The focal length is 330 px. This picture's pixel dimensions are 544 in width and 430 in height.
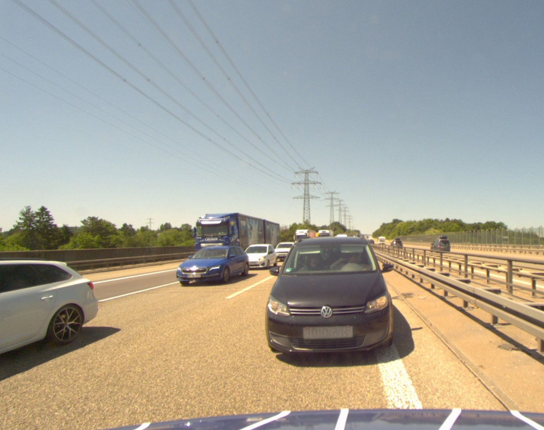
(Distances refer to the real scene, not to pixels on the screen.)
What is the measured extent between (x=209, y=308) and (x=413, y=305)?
528cm

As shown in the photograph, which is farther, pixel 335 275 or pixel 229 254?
pixel 229 254

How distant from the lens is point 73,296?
250 inches

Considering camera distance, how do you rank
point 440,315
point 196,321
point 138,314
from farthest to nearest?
point 138,314, point 196,321, point 440,315

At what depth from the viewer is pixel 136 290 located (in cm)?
1378

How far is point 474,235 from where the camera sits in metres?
55.8

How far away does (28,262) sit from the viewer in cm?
2064

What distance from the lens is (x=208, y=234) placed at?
26.4m

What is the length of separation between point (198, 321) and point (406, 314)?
4546mm

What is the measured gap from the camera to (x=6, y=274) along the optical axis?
5.59 metres

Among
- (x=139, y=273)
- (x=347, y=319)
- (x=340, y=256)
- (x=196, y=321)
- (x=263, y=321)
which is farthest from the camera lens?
(x=139, y=273)

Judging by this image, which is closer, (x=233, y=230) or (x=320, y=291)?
(x=320, y=291)

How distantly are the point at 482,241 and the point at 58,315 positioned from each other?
61196 millimetres

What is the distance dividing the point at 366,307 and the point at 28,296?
4939 millimetres

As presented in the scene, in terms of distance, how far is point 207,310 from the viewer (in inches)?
347

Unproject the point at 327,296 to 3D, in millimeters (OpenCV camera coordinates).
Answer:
(743, 1050, 4181)

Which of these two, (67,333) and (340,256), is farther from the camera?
(67,333)

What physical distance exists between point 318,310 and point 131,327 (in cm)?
504

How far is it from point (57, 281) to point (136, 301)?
4867 millimetres

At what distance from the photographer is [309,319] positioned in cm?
387

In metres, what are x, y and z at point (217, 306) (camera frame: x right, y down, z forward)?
(-1.36, 2.47, 9.35)

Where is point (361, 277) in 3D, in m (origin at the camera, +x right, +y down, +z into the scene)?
(1.59, 1.09, 5.54)

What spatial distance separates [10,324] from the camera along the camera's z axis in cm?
522
